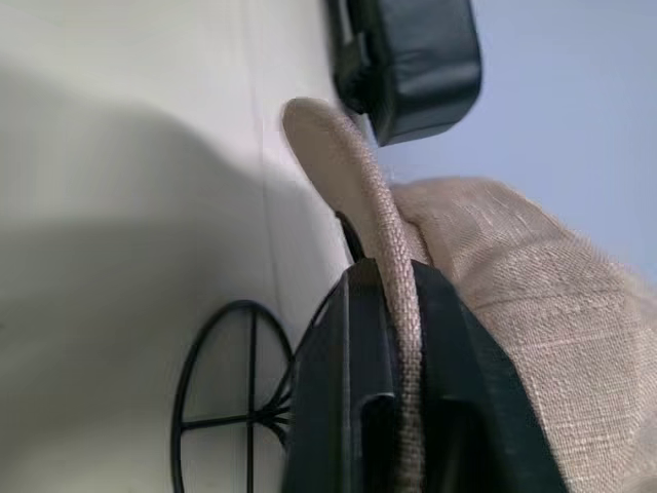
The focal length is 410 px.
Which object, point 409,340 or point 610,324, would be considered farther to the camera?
point 610,324

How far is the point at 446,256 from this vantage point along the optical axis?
0.382 feet

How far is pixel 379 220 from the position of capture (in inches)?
3.01

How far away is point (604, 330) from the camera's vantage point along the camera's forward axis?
0.294 feet

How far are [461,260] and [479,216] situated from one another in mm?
22

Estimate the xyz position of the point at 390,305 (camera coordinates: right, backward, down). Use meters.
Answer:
(0.011, -0.068, 0.010)

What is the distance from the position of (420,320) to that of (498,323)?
39 millimetres

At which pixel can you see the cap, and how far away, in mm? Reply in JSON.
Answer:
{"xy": [492, 268], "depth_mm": 103}

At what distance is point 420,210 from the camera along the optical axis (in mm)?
134

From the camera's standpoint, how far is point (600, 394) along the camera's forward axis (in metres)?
0.086

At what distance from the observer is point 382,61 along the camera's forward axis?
0.442 meters

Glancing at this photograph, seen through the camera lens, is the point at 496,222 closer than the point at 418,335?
No

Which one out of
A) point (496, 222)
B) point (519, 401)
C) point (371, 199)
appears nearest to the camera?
point (519, 401)

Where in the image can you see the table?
(123, 185)

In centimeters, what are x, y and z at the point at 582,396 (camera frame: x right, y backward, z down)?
(5.6, -8.7, 3.3)

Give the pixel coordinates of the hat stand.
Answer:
(221, 411)

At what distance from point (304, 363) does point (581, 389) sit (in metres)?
0.065

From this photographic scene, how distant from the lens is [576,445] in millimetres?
84

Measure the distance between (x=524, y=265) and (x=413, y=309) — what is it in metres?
0.050

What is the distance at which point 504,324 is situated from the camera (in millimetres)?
93
